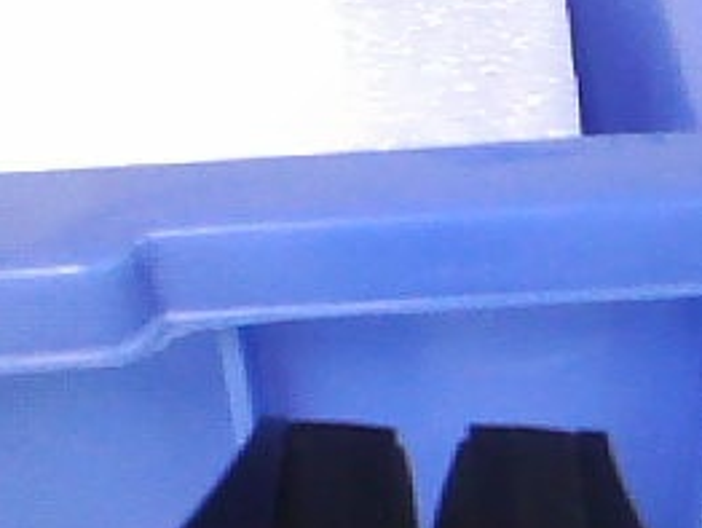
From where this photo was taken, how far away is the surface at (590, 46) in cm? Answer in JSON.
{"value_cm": 41.0}
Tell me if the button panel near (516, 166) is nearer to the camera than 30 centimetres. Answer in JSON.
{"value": null}
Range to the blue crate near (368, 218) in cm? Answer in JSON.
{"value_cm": 16.0}
